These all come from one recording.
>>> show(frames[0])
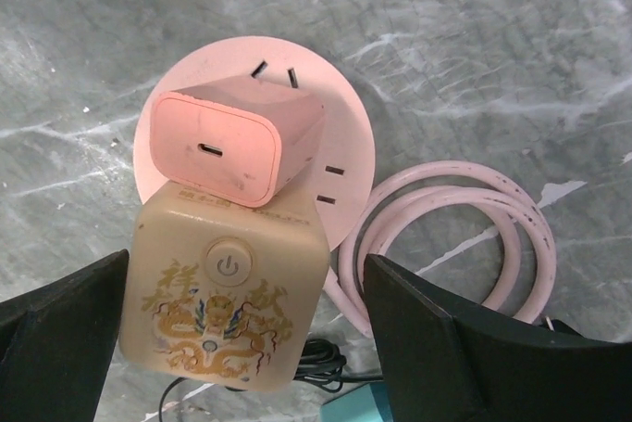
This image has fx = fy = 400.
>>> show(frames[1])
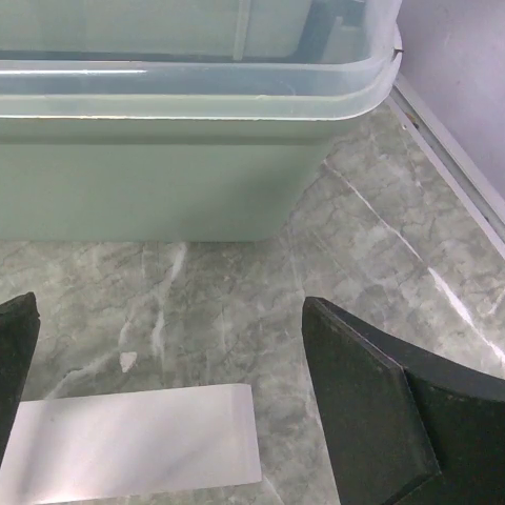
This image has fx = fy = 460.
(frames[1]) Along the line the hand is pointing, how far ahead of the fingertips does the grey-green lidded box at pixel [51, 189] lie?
Roughly 1.9 inches
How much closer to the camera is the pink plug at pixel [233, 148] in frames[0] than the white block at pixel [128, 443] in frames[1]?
1.3 inches
